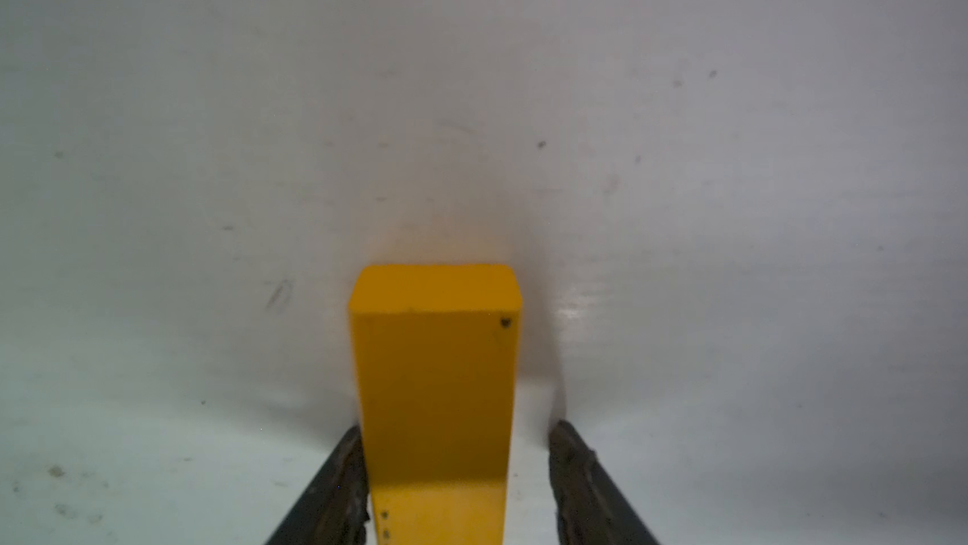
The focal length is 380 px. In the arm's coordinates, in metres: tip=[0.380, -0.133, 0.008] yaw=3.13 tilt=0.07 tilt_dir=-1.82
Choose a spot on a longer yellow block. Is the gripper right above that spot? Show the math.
Longer yellow block: at (432, 317)
Spot straight below the gripper: (463, 442)
Gap right in the image ~ -0.005 m
Gap up in the image ~ 0.045 m
Image right, in the arm's axes = (cos(yaw), sin(yaw)) = (cos(3.13), sin(3.13)) = (-1.000, 0.012)
Image up, in the arm's axes = (-sin(yaw), cos(yaw)) = (-0.012, -1.000)
Move = gap right * image right + gap up * image up = -0.005 * (-1.000, 0.012) + 0.045 * (-0.012, -1.000) = (0.004, -0.045) m
Goal = tip + move = (0.380, -0.133) + (0.004, -0.045) = (0.384, -0.178) m
Length of the move = sqrt(0.004**2 + (-0.045)**2) = 0.045 m
Lined up (within 0.02 m)? 0.045 >= 0.02, so no
